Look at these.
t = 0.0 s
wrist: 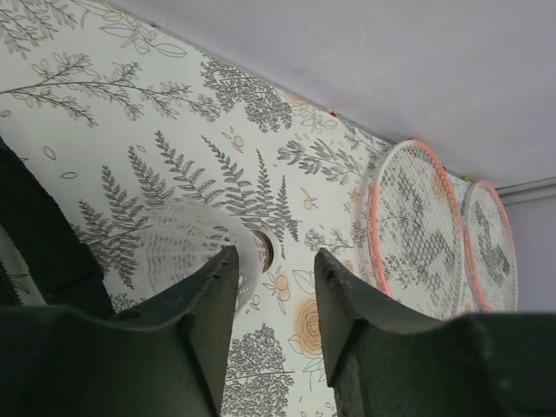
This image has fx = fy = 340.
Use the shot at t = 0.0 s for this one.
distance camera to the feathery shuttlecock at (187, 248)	188 millimetres.
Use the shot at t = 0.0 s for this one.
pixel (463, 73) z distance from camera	283 millimetres.
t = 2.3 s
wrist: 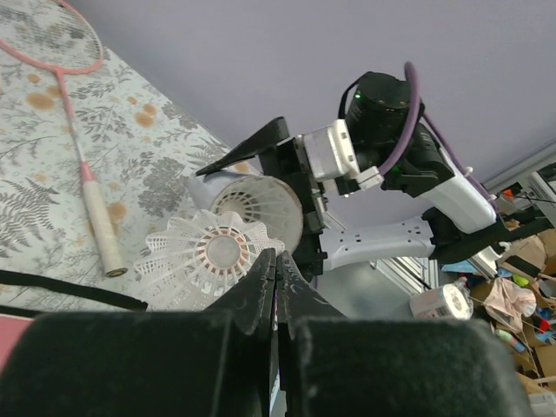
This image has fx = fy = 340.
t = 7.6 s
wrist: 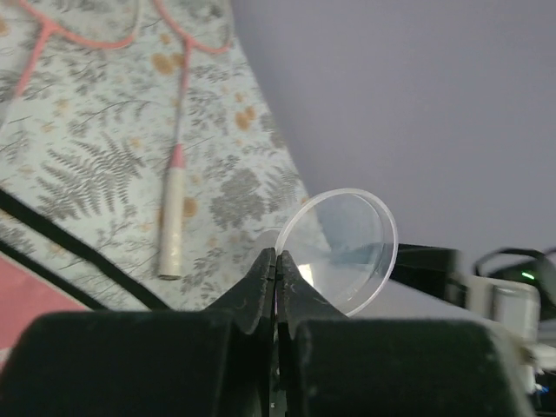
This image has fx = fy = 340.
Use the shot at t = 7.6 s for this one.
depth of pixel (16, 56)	385 millimetres.
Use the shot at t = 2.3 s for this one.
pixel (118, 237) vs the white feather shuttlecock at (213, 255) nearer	The white feather shuttlecock at (213, 255).
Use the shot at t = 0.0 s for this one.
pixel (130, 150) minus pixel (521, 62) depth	-93 millimetres.
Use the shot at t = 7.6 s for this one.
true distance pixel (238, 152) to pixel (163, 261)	278 millimetres.
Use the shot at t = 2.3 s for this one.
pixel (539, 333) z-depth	2827 millimetres.
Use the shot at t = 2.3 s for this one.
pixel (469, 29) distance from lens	601 millimetres.
